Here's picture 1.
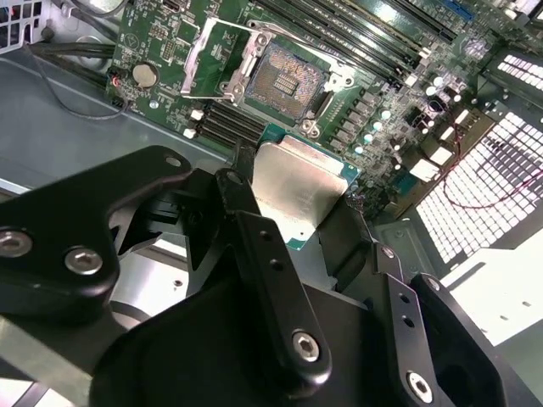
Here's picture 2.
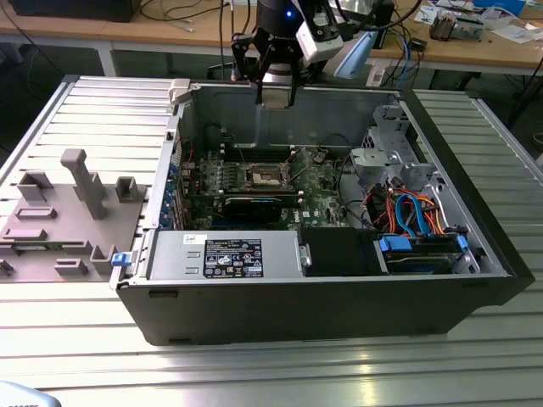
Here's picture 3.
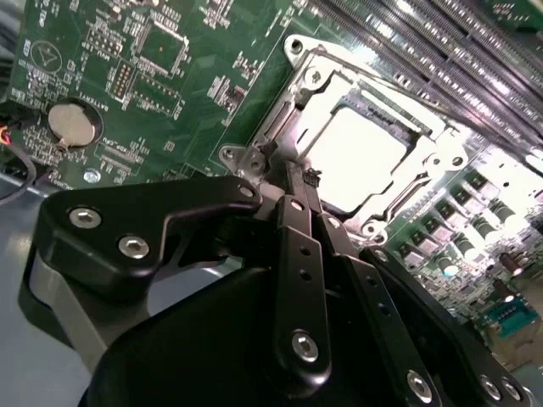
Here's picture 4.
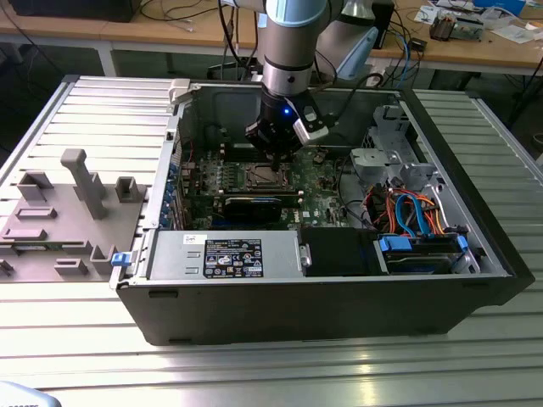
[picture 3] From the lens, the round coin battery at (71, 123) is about 0.15 m away.
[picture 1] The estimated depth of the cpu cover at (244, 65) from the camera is 0.28 m.
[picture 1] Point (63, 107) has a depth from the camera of 0.27 m.
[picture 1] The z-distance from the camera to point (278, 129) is 0.15 m.
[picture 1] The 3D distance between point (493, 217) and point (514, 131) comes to 0.07 m.
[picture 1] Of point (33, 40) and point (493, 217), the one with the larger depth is point (33, 40).
